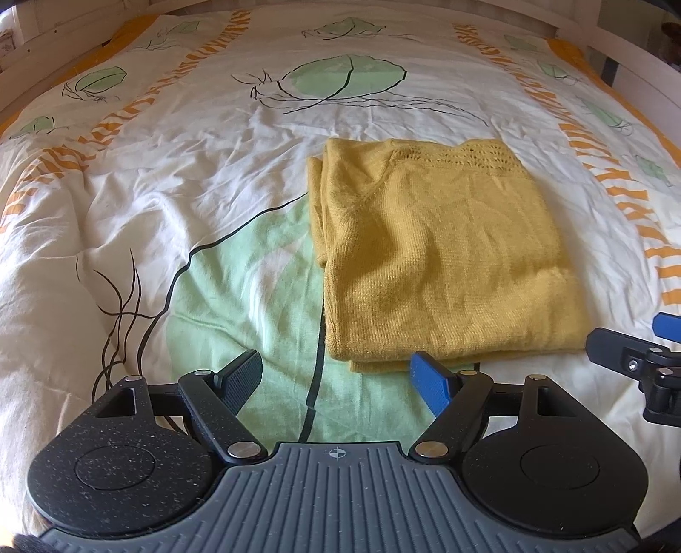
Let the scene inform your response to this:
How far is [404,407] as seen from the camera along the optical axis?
16.4cm

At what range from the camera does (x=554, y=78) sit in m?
0.568

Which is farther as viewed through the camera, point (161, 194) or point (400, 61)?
point (400, 61)

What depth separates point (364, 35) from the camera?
673 millimetres

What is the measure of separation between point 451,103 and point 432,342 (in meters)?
0.408

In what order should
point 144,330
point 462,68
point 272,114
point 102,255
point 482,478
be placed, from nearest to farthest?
point 482,478, point 144,330, point 102,255, point 272,114, point 462,68

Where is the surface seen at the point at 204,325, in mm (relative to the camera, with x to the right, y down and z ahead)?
(-89, 28, 201)

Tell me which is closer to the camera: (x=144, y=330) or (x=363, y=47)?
(x=144, y=330)

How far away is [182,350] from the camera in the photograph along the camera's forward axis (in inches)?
7.41

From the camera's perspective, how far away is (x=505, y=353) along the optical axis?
0.175 meters

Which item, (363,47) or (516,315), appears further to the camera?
(363,47)

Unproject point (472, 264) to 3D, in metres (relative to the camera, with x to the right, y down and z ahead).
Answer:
(0.087, -0.012, 0.189)

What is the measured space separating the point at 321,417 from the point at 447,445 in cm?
11.3

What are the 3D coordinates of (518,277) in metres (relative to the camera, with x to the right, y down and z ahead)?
(0.122, -0.004, 0.188)

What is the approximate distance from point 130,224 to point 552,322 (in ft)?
1.118

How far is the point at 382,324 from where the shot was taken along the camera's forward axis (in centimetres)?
16.6

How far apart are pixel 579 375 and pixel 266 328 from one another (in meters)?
0.217

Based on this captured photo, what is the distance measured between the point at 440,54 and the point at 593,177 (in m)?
0.486

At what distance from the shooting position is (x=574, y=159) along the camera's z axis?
323 mm

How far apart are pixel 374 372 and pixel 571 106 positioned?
0.699 meters

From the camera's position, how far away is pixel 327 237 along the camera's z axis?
0.664 ft

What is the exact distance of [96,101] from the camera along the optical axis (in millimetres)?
461

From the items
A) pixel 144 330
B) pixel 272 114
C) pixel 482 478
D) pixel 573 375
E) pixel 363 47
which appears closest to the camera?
pixel 482 478
